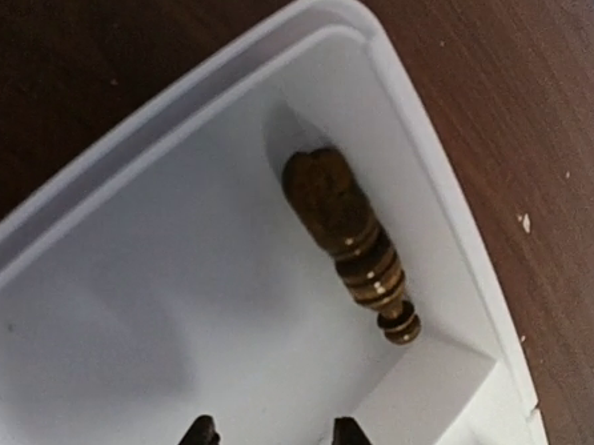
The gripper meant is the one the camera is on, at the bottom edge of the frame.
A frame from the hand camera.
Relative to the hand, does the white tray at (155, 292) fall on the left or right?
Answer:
left
